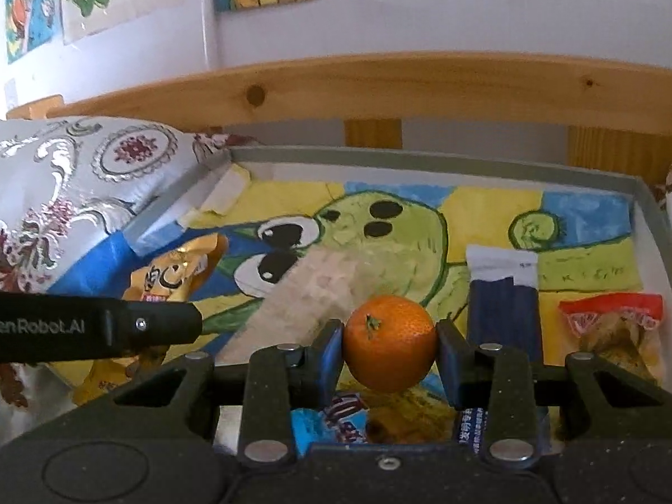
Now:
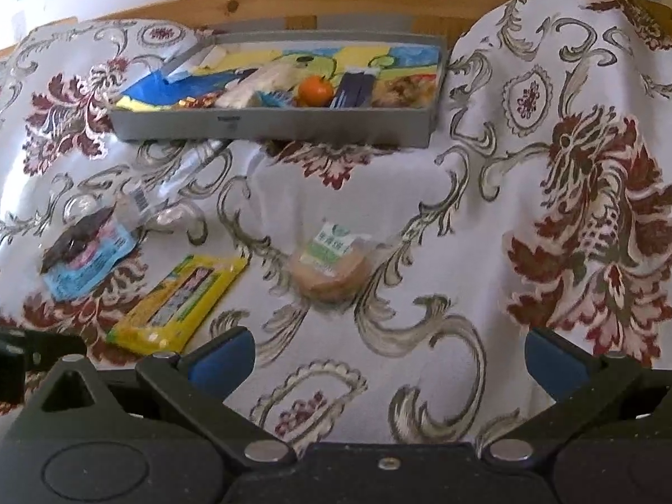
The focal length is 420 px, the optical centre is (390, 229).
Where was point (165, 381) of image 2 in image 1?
on the gripper
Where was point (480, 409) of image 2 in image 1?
out of view
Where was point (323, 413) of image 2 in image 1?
out of view
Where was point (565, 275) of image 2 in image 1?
out of view
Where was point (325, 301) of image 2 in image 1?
out of view
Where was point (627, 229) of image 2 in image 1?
out of view
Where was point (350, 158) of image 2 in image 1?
out of view
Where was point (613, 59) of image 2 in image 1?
out of view
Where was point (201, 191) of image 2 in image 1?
out of view
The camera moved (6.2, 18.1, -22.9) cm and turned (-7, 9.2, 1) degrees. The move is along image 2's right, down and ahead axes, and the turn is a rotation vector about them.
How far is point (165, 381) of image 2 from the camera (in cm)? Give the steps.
Same point in image 1: it moves with the camera, so can't triangulate
Depth by eye ~ 7.2 cm
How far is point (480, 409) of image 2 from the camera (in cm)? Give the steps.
Same point in image 1: out of view, so can't triangulate
Depth by eye ~ 17.7 cm
